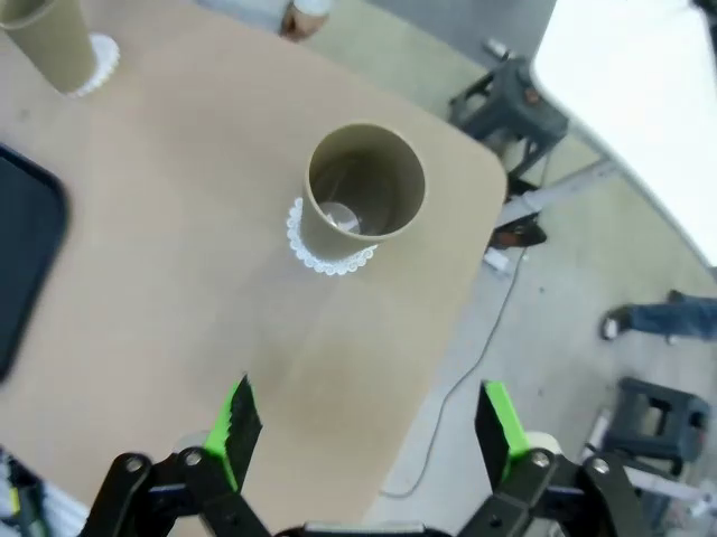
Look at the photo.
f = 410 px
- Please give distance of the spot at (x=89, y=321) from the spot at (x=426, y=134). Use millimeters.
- Roughly 431 mm.
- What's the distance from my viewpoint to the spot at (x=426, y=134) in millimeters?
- Roughly 462 mm.
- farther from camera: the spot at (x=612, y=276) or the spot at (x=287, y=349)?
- The spot at (x=612, y=276).
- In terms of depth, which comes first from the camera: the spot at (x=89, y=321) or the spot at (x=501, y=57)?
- The spot at (x=89, y=321).
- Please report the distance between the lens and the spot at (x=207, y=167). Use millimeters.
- Roughly 395 mm.
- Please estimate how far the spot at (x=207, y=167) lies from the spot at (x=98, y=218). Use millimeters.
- Roughly 132 mm.
